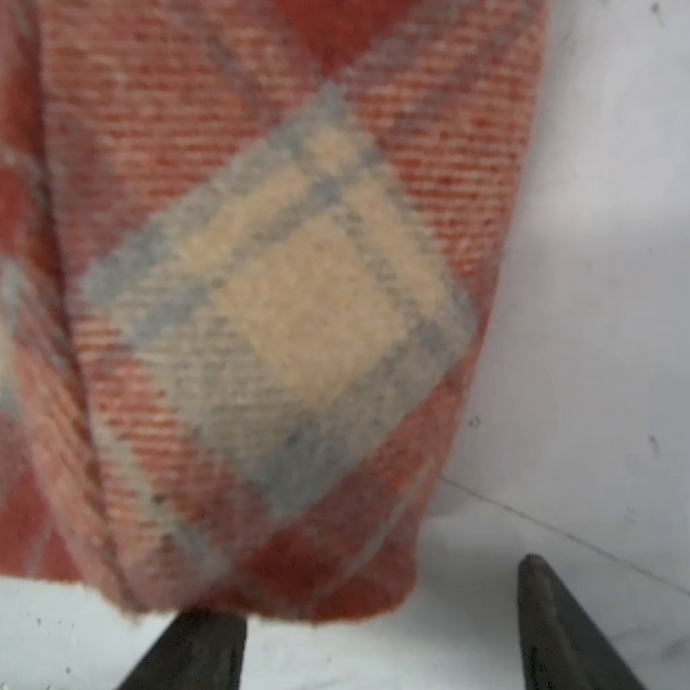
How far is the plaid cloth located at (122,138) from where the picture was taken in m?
0.061 m
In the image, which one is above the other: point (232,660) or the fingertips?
the fingertips
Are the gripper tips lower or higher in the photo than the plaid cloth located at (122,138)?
lower
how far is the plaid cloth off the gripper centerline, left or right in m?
left by 0.034 m
